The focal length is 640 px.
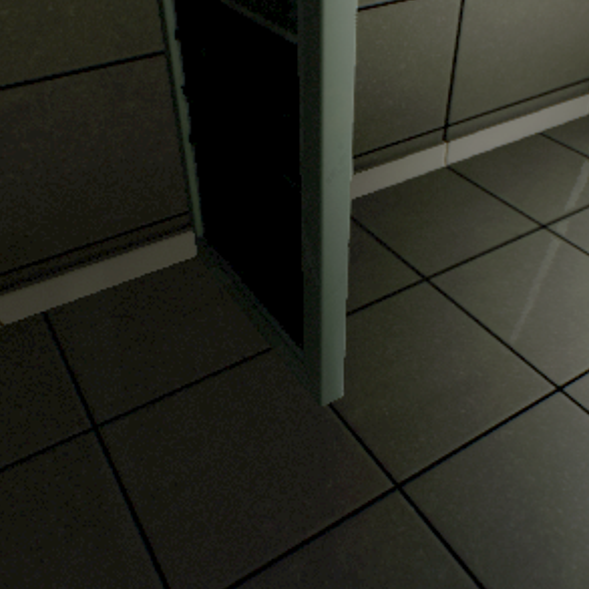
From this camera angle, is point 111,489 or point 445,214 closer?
point 111,489

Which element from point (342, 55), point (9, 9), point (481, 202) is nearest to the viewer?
point (342, 55)

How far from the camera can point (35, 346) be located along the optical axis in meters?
1.74

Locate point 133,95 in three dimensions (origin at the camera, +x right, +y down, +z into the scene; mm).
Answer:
(-413, -517, 1639)

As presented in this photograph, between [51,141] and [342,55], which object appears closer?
[342,55]

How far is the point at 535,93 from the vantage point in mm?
2483

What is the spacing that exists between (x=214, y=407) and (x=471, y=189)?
1.27m

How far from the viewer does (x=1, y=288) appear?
176 cm

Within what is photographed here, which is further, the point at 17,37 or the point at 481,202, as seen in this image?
the point at 481,202

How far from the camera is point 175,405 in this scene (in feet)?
5.19

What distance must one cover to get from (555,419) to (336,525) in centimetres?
58

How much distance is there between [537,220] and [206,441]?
1.33m

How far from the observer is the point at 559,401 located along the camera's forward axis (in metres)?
1.56

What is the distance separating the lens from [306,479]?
1.42m

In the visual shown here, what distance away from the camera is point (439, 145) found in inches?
91.7

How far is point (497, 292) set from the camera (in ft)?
6.10

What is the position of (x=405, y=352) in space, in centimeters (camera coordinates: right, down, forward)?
(29, 15, 169)

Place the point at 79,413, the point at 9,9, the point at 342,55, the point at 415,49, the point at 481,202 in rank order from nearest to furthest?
the point at 342,55
the point at 9,9
the point at 79,413
the point at 415,49
the point at 481,202

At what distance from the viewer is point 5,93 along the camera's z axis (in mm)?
1477

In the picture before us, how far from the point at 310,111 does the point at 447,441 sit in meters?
0.82

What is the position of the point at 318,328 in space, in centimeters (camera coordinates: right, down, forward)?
(5, 7, 140)

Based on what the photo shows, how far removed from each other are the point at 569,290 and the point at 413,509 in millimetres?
876

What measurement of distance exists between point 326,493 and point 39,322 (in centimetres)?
95
